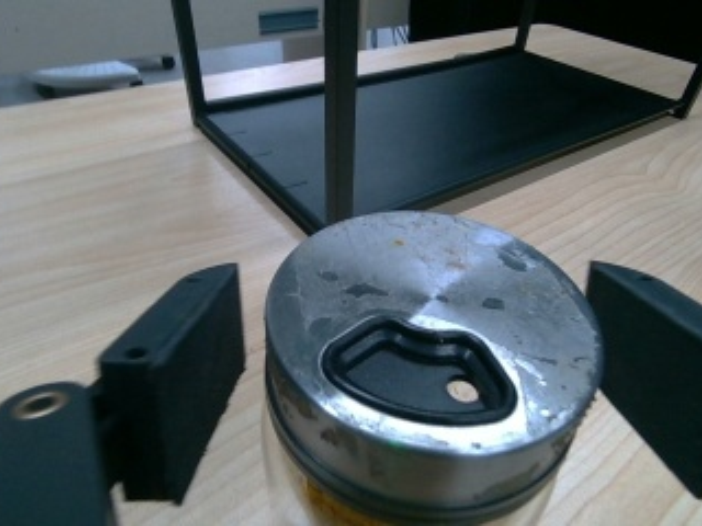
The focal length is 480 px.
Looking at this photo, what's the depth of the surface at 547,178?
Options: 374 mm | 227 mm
374 mm
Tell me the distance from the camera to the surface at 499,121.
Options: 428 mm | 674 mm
428 mm
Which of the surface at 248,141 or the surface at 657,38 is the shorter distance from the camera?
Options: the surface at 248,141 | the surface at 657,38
the surface at 248,141
